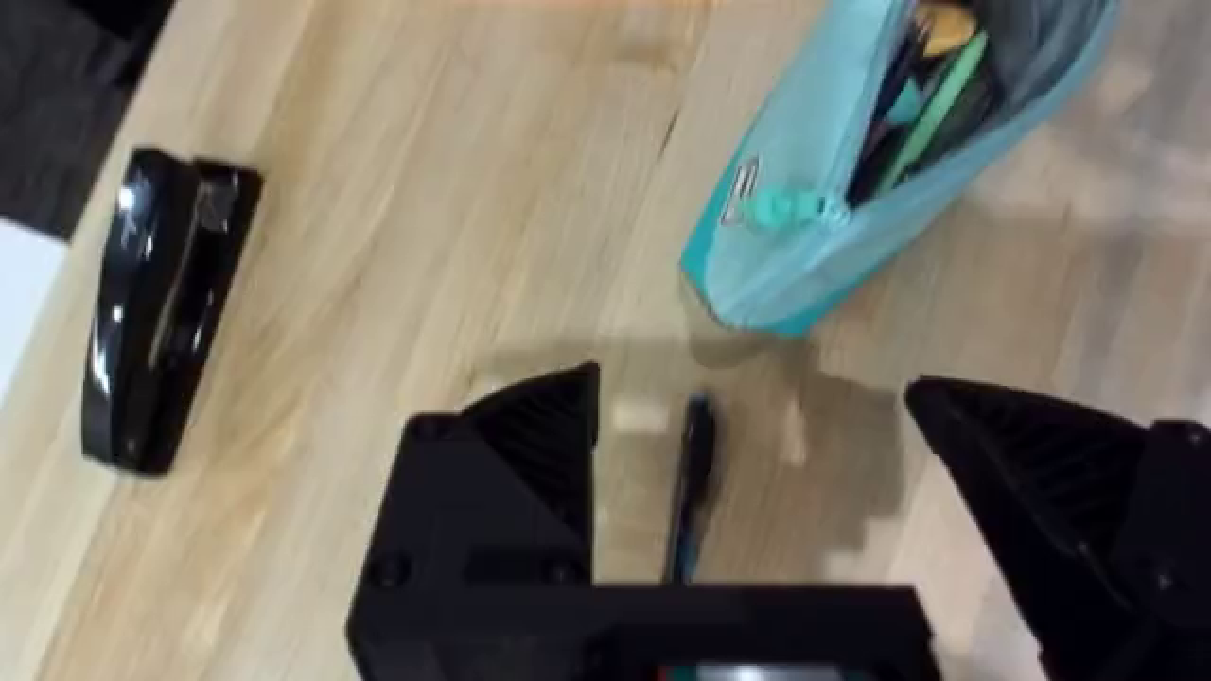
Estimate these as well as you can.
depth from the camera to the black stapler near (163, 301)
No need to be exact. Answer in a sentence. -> Relative to the camera, the black stapler near (163, 301) sits at a depth of 0.36m.
